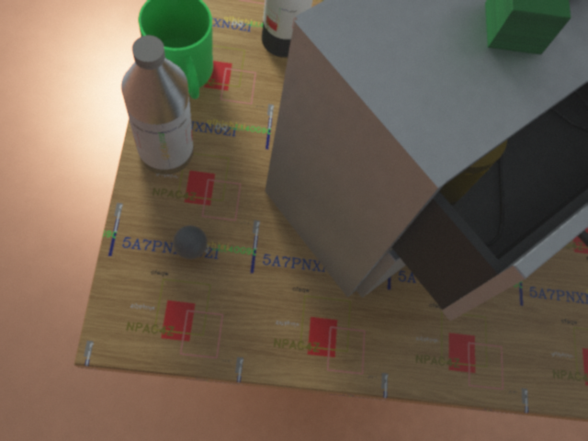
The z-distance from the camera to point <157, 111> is 0.615 m.
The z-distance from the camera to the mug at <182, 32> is 0.811 m.
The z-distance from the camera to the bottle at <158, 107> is 0.613 m.
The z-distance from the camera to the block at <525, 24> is 0.444 m.
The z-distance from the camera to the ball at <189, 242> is 0.683 m.
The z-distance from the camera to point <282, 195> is 0.710 m.
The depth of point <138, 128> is 0.654 m.
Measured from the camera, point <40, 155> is 1.384 m away.
